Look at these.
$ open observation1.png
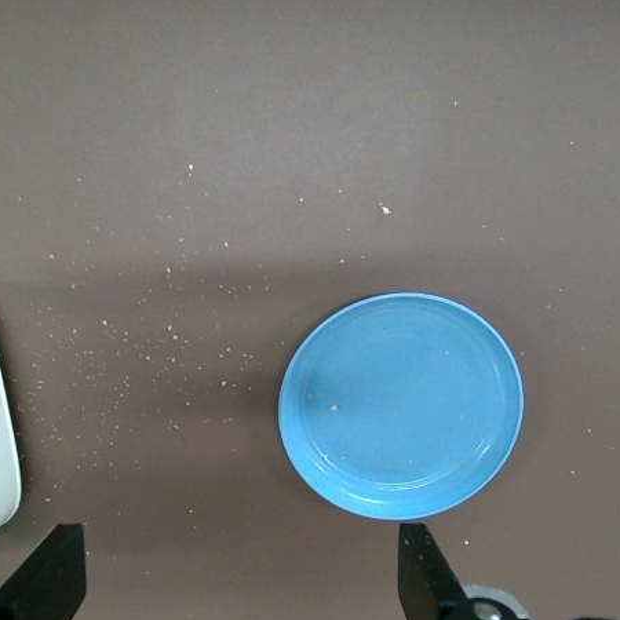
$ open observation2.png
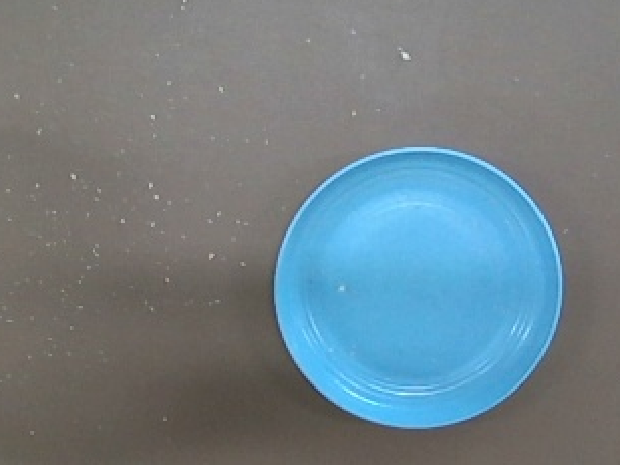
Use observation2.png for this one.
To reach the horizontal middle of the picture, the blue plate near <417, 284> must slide left.
